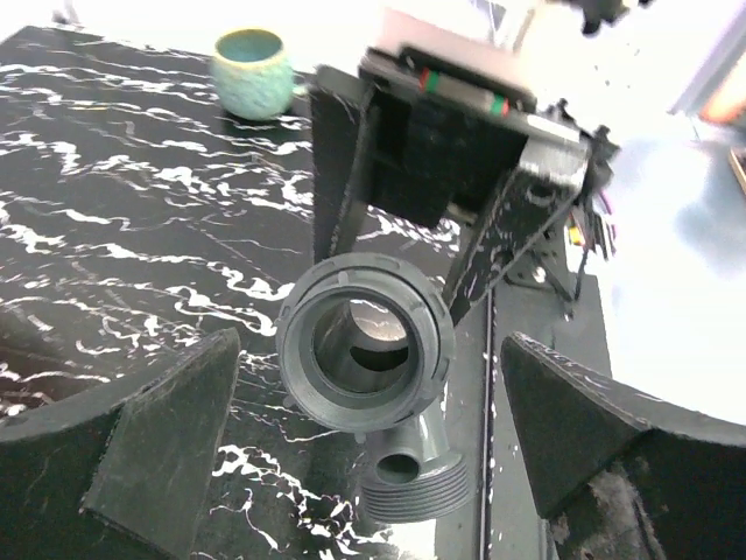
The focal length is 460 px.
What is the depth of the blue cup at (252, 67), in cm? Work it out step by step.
Real span: about 11.8 cm
Edges: (252, 28), (252, 119)
Span in pixels = 119 - 28 = 91 px
Depth = focal length * real span / span in pixels = 460 * 11.8 / 91 = 59.6 cm
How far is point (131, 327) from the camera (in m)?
0.428
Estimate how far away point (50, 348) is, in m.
0.409
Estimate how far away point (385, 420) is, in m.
0.154
